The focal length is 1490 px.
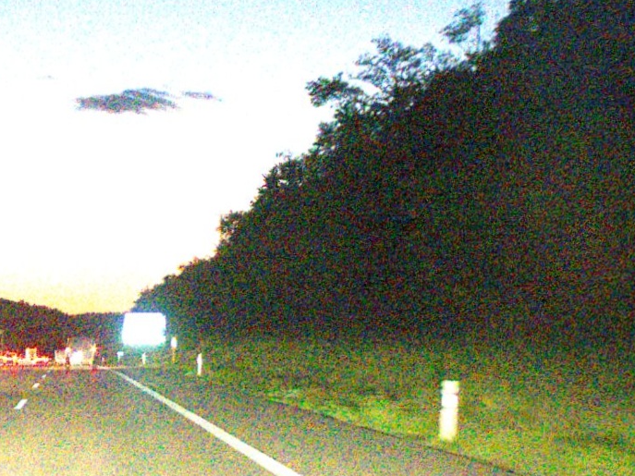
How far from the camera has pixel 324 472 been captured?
1837 cm

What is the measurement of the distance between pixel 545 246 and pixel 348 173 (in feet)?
105

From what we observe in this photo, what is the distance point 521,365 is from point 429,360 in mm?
7940

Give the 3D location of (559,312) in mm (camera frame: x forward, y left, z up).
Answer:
(38143, -5939, -1796)

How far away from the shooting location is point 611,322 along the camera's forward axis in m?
33.2

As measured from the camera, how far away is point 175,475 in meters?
17.4

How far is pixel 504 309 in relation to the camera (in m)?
44.3

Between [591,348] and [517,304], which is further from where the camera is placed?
[517,304]

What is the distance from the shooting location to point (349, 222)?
73090mm

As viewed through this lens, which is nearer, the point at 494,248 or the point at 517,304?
the point at 517,304

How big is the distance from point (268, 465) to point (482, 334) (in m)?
23.6

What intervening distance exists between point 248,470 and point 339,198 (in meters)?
60.2

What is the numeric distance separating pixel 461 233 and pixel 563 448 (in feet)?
105

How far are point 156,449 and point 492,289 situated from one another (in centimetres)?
2875

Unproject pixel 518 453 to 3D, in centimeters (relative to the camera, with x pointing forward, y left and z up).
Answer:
(2099, -273, -284)

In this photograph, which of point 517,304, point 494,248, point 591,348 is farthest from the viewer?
point 494,248

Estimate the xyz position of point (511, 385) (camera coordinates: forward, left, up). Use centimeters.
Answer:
(3422, -430, -318)

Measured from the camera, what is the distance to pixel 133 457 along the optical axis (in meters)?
19.9

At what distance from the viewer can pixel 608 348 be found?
31.9m

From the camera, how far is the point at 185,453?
2082cm

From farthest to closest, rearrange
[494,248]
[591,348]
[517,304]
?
[494,248] → [517,304] → [591,348]

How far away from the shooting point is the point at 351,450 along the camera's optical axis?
73.0ft
